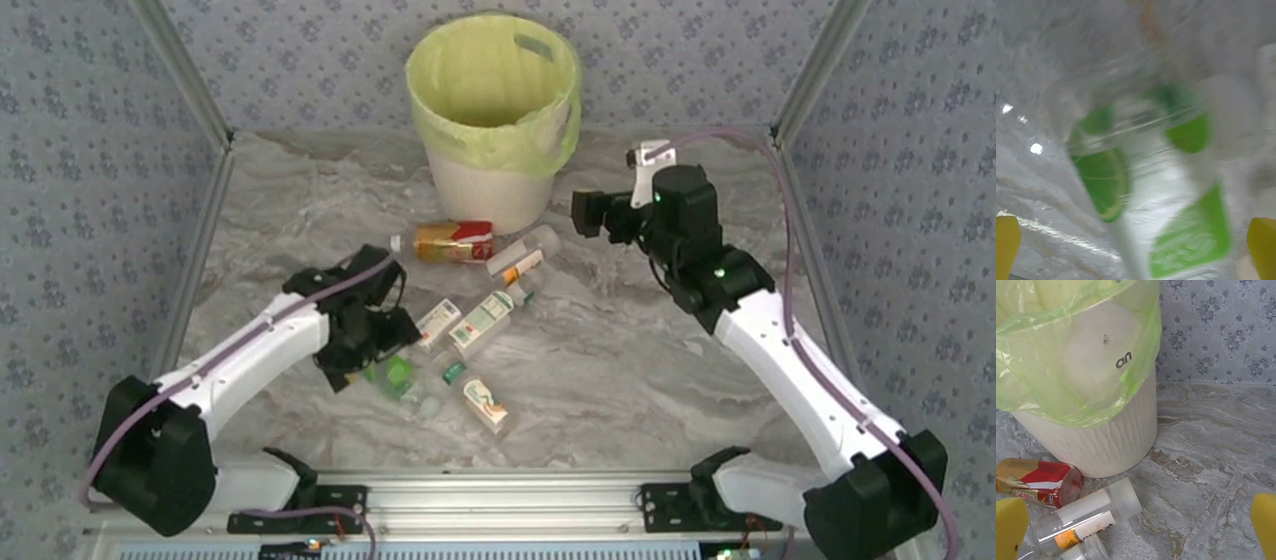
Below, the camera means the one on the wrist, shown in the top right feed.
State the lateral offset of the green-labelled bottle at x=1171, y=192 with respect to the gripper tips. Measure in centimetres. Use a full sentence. With respect to the gripper tips, the lateral displacement of the green-labelled bottle at x=1171, y=192 is 1.7 centimetres right.
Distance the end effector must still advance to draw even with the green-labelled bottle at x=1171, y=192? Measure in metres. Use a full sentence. In the pointing direction, the distance still to close between the jaws and the green-labelled bottle at x=1171, y=192 is 0.006 metres.
